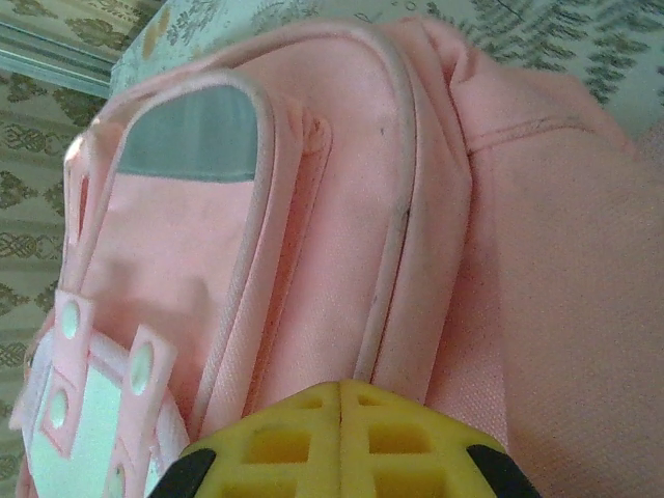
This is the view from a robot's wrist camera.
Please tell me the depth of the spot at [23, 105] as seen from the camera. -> 53.1cm
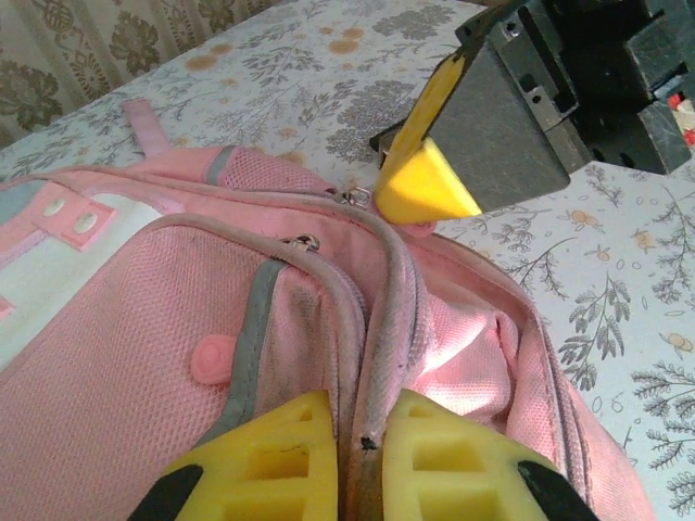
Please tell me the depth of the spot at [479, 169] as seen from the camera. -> 14.7cm
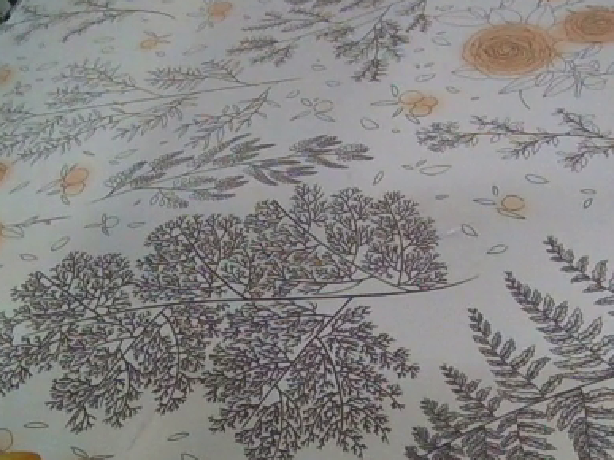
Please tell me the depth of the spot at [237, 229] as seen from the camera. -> 22.6cm
